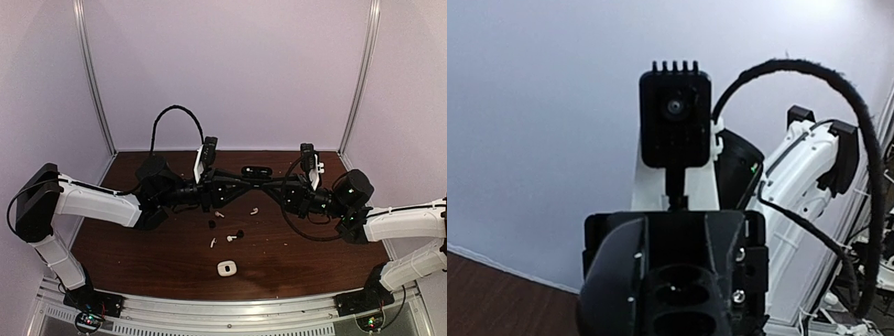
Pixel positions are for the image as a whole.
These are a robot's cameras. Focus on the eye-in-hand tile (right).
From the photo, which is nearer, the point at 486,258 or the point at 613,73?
the point at 613,73

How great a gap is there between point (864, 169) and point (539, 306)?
653mm

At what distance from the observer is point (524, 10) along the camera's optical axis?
23.23 inches

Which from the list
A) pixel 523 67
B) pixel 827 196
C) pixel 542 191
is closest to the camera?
pixel 827 196

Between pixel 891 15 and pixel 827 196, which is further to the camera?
pixel 891 15

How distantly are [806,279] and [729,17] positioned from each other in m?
0.550

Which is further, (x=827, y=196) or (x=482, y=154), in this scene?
(x=482, y=154)

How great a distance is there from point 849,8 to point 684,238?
2.178 ft

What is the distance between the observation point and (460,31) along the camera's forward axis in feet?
1.926

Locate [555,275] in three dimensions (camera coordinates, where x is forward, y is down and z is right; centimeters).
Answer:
(68.2, 20.7, -22.7)

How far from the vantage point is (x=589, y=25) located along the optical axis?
1.985 ft

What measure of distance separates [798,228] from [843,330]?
491mm

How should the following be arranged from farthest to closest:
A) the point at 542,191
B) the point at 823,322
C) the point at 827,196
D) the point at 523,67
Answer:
the point at 823,322 > the point at 542,191 > the point at 523,67 > the point at 827,196

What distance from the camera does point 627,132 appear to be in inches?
25.36

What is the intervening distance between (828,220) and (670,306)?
69.5cm

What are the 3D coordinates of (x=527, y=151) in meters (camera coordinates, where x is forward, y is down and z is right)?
(0.638, -0.031, -0.258)

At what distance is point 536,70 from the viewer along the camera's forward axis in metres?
0.612

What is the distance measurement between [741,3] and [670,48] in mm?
153

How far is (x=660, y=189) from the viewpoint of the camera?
0.204m

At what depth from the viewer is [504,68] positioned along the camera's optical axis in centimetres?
60.7

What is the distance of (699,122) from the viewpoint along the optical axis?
18.8cm

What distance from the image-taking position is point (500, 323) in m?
0.475

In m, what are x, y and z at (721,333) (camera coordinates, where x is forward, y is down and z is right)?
(0.079, 0.038, 0.012)
